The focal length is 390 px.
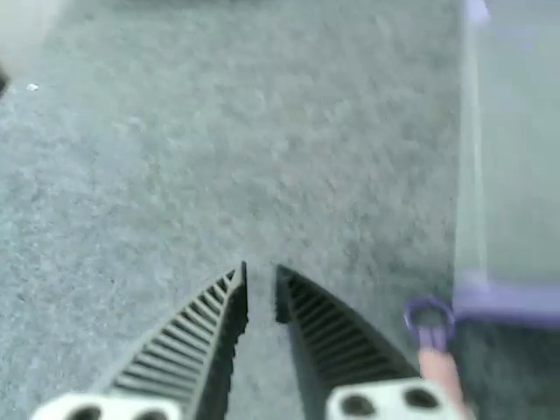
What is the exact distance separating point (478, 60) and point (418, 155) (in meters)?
0.073

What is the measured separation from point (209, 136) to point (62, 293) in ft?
0.449

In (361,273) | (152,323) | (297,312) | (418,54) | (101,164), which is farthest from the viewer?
(101,164)

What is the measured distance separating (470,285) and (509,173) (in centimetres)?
6.5

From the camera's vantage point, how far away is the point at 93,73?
343 mm

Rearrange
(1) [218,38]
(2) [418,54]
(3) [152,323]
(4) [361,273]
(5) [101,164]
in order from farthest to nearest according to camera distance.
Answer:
(1) [218,38]
(5) [101,164]
(2) [418,54]
(3) [152,323]
(4) [361,273]

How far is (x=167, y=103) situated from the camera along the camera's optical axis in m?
0.297

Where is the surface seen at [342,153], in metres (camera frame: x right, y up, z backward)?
(0.038, 0.033, -0.234)

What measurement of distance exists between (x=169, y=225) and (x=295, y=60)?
143mm

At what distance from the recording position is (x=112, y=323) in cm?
22.9

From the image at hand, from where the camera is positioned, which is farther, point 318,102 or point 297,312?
point 318,102

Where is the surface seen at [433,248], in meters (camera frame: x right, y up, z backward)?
(0.076, -0.019, -0.195)

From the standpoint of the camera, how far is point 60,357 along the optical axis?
0.230 metres

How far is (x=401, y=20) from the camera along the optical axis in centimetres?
26.7

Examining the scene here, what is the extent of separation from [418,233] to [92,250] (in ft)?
0.656

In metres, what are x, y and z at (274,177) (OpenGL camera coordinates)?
(-0.002, 0.020, -0.240)

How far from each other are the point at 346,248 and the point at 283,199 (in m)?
0.049

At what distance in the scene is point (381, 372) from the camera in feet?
0.273

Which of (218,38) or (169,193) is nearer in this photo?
(169,193)

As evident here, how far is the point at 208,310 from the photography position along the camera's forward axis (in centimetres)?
9.9

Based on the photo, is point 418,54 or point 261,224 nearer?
point 261,224

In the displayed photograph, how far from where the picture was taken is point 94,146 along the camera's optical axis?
29.9cm

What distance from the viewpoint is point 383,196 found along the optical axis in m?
0.214
